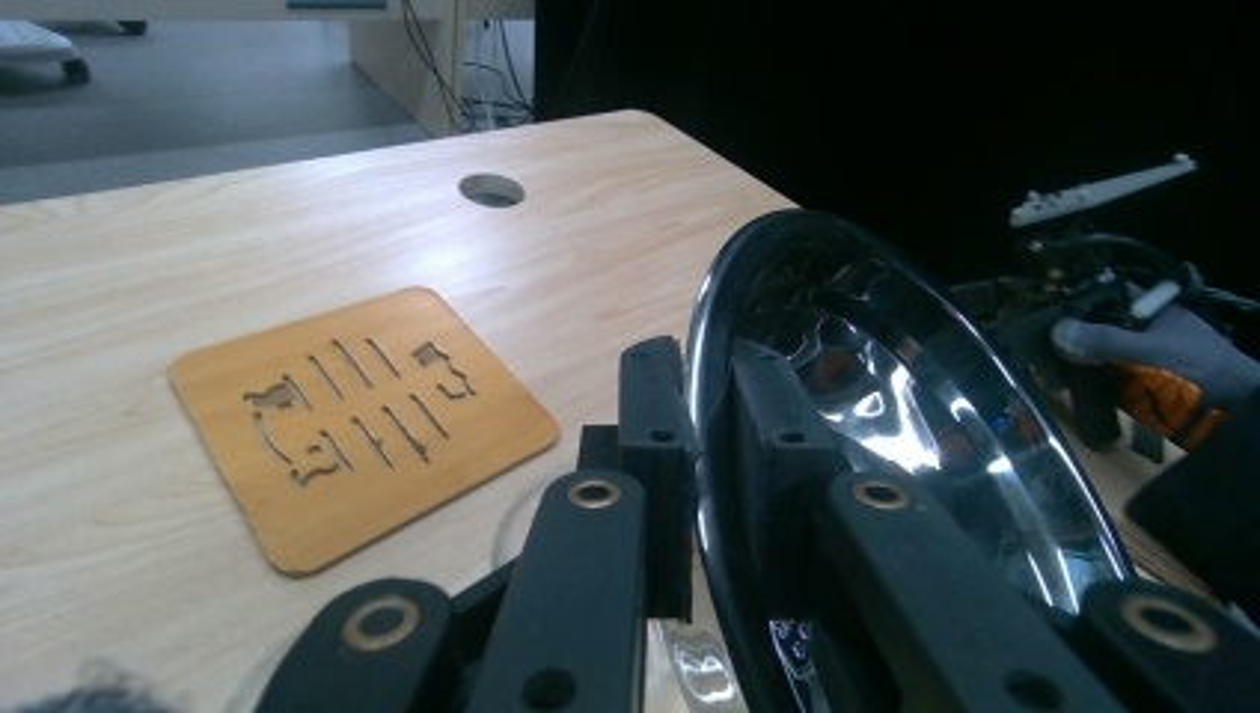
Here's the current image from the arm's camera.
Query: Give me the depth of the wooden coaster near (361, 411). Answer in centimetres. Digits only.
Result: 31.1
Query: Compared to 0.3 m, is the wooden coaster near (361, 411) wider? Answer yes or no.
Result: no
